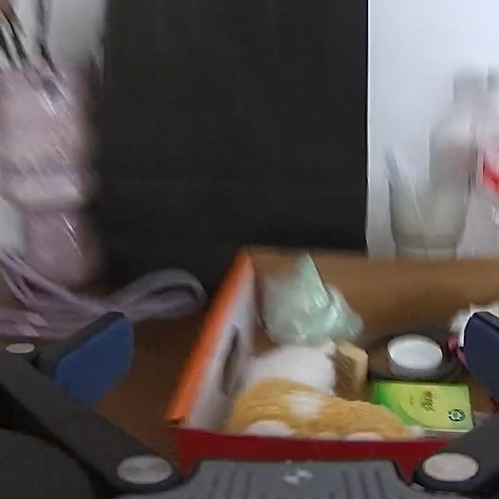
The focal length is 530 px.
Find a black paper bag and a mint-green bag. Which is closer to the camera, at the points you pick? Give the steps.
Black paper bag: pixel (235, 112), depth ≈ 46.0 cm
Mint-green bag: pixel (308, 300), depth ≈ 39.4 cm
Depths: 39.4 < 46.0
Closer: mint-green bag
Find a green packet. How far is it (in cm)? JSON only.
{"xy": [420, 405], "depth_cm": 31.0}
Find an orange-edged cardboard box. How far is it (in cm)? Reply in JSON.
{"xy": [207, 342], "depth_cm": 29.8}
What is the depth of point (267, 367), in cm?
30.8
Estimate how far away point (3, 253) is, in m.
0.489
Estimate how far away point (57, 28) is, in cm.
55.9
